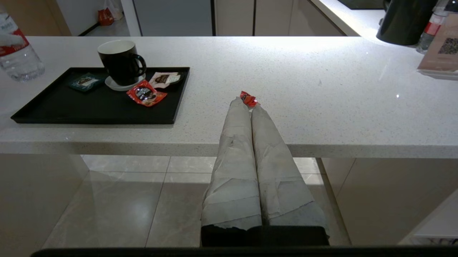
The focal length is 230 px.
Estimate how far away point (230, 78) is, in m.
0.647
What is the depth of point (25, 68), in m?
0.619
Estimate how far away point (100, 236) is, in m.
1.170
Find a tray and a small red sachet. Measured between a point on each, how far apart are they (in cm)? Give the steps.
Tray: pixel (66, 105), depth ≈ 54.7 cm
Small red sachet: pixel (147, 96), depth ≈ 55.9 cm
Offset in the image plane ≈ 19.3 cm
Depth offset = 55.9 − 54.7 = 1.2 cm
Distance = √(offset in the image plane² + depth offset²) = √(19.3² + 1.2²) = 19.3 cm
